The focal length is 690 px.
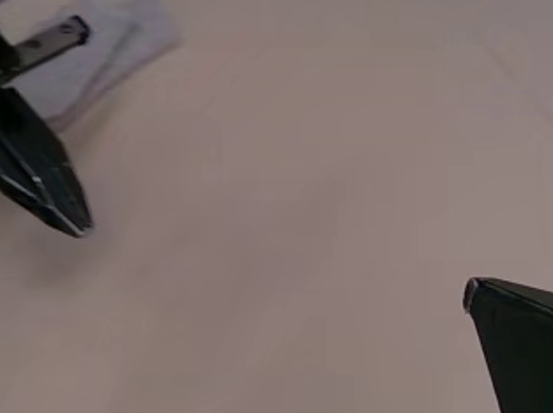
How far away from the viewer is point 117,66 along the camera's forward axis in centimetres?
46.3

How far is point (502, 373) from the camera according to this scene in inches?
3.87

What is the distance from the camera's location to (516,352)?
0.309 feet

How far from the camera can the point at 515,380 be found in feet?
0.310

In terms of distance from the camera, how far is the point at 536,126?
0.403 metres

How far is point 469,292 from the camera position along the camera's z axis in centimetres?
10.9

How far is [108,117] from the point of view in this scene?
0.427m

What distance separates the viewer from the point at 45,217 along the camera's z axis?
27.5cm
